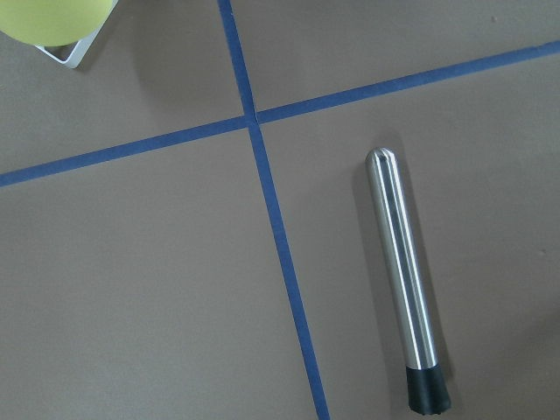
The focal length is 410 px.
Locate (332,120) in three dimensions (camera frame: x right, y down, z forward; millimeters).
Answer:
(41, -74, 326)

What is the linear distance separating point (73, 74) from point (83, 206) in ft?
0.35

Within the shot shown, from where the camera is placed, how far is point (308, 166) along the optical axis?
32.8cm

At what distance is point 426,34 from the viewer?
0.32m

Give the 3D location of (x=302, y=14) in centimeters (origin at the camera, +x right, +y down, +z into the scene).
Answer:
(1.7, -15.6, 32.1)

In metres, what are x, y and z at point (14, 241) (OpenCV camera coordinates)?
(-0.217, 0.024, 0.331)

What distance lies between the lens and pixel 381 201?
0.32 meters

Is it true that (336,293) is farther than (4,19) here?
Yes

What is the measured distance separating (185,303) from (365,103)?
217 mm

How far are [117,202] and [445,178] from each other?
26.6 centimetres

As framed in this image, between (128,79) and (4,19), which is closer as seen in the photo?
(4,19)

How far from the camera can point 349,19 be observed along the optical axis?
321 mm

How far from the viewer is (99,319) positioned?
33.5cm

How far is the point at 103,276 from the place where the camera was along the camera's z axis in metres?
0.33

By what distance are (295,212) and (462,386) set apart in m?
0.20

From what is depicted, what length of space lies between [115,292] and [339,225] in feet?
0.62

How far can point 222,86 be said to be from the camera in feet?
1.06

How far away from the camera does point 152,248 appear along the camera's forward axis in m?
0.33

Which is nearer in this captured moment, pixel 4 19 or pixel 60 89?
pixel 4 19

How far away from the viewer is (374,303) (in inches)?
13.14

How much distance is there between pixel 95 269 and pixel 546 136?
38.0cm
